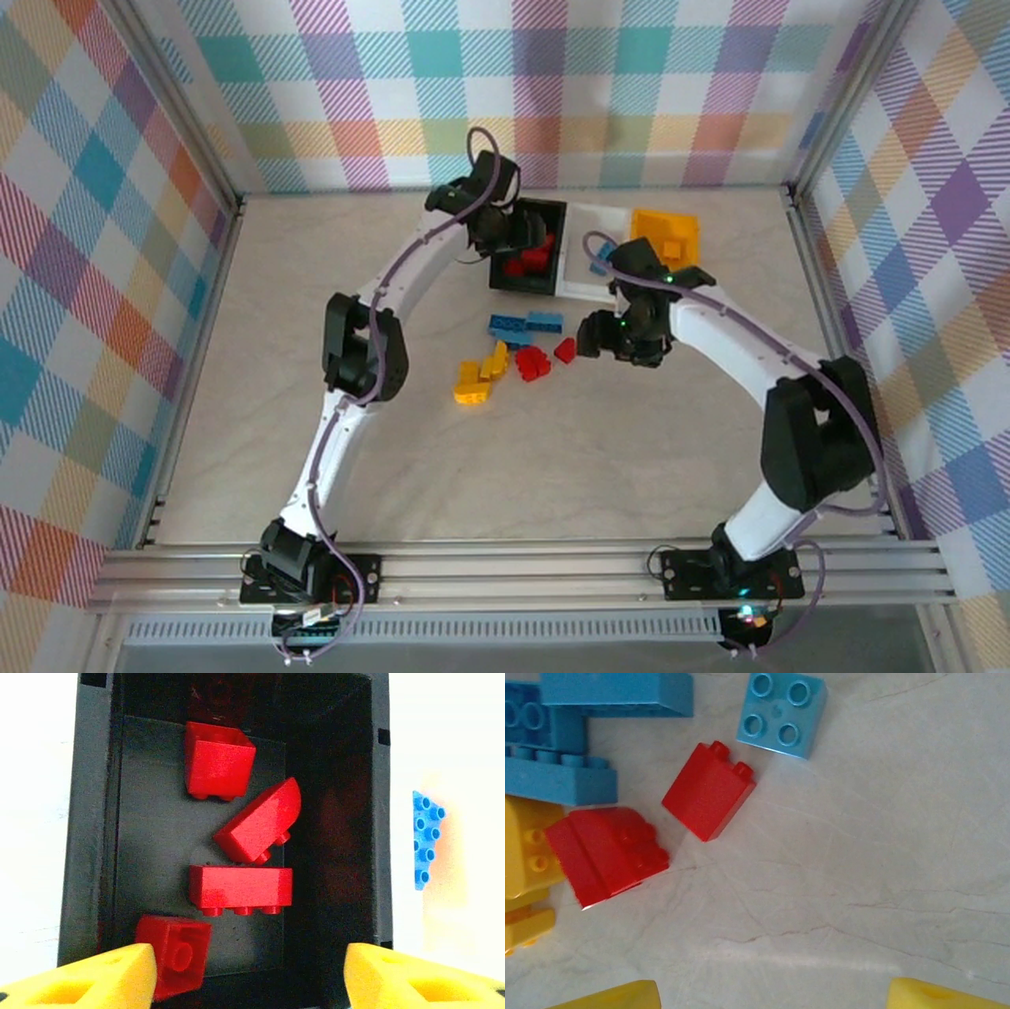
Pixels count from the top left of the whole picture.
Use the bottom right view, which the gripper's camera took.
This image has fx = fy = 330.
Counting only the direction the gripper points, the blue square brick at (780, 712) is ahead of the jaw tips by 8 centimetres.
